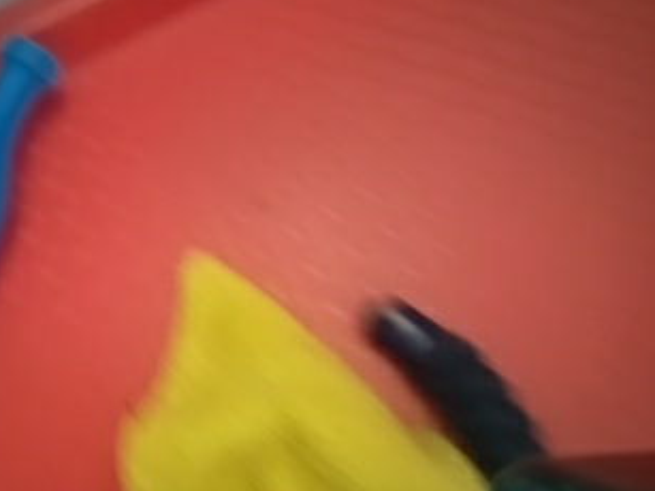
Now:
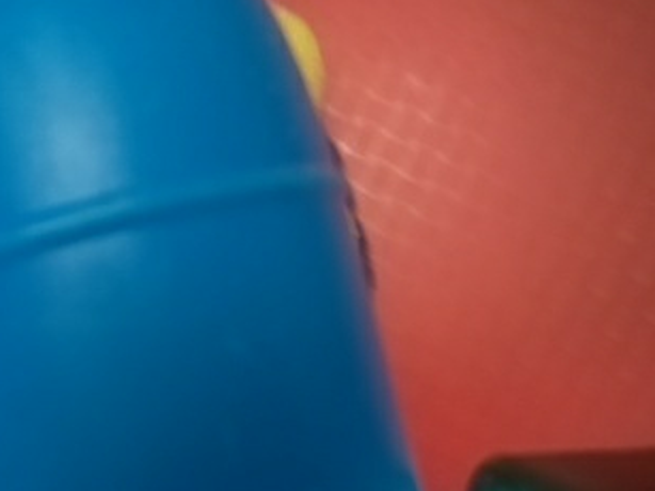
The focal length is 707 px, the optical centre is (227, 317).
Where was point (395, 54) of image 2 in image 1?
[600, 311]
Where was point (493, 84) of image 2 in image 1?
out of view
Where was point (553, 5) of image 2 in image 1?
out of view
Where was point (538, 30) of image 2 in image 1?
out of view
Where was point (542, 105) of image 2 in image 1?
out of view
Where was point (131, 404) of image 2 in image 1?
out of view
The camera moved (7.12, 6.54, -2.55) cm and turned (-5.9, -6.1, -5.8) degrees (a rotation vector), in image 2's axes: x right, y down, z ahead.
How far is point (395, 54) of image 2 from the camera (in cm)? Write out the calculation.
Same point in image 1: (600, 311)
Lens distortion: too large to triangulate
Estimated depth ≈ 19.8 cm
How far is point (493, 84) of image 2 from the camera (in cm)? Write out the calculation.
Same point in image 1: out of view, so can't triangulate
Estimated depth ≈ 19.4 cm
